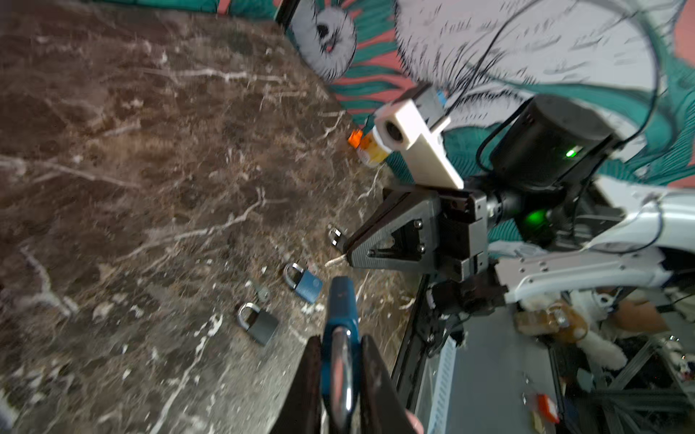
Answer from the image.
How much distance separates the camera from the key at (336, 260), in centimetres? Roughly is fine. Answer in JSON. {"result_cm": 43}
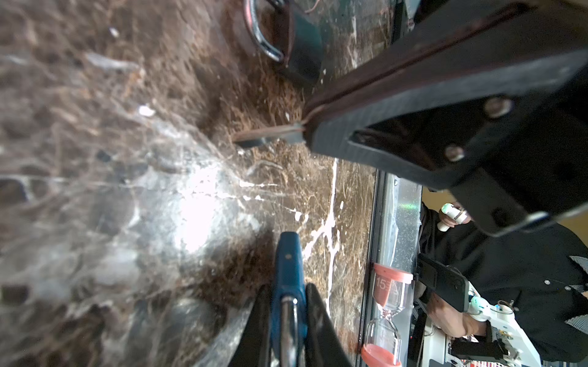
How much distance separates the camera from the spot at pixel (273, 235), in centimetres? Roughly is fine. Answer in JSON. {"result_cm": 11}
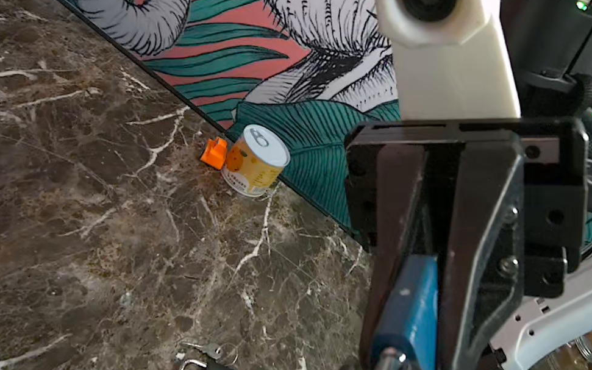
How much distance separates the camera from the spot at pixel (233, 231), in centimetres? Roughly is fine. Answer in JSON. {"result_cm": 55}
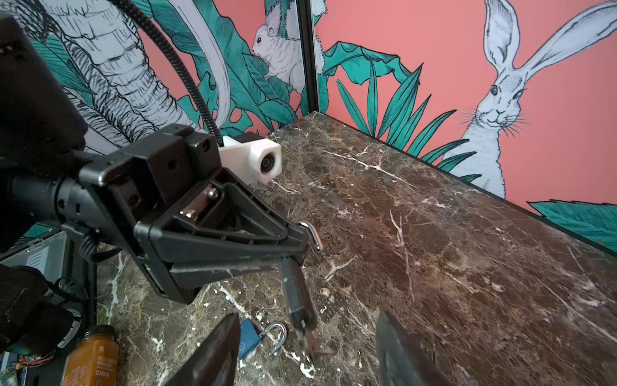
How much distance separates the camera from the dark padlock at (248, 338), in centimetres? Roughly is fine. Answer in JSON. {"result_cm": 31}
